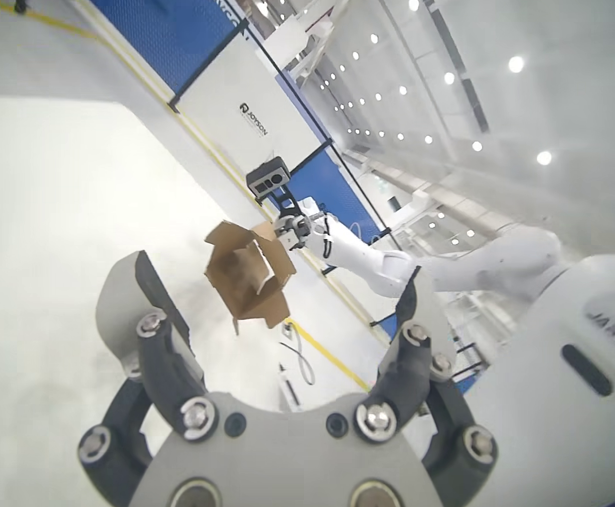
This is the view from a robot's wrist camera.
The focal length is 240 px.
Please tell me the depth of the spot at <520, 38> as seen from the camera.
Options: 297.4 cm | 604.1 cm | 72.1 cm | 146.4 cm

297.4 cm

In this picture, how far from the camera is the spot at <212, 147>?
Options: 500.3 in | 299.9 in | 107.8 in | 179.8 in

107.8 in

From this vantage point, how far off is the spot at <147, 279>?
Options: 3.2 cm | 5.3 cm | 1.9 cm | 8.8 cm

8.8 cm

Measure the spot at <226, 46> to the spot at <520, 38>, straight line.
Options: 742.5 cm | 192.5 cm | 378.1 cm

378.1 cm

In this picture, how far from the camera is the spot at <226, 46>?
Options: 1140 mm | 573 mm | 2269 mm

2269 mm

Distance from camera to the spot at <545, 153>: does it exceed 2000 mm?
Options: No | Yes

Yes

